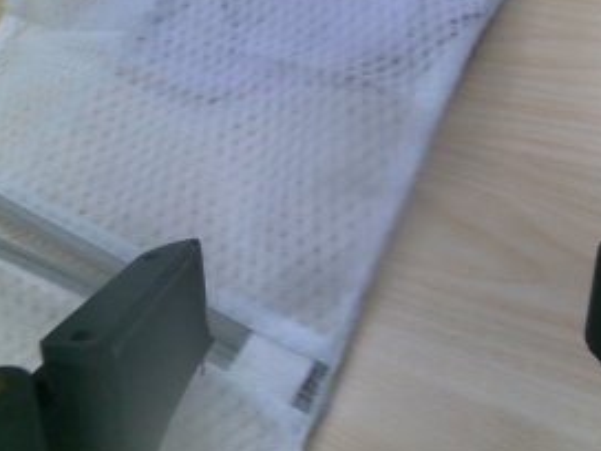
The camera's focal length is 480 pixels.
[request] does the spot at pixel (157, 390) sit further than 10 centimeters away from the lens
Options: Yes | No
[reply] No
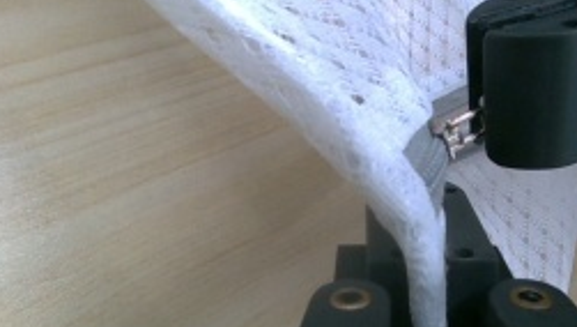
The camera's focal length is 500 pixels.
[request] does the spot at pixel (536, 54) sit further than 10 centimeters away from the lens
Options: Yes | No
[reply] No
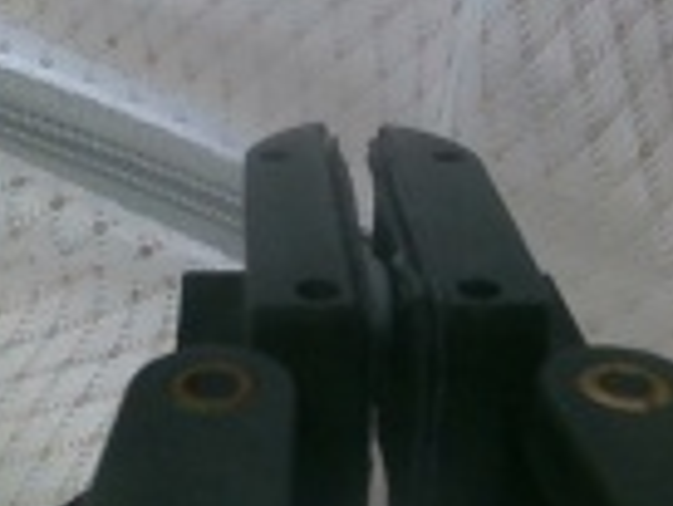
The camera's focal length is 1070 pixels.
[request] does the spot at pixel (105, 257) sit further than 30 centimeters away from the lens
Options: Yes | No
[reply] No
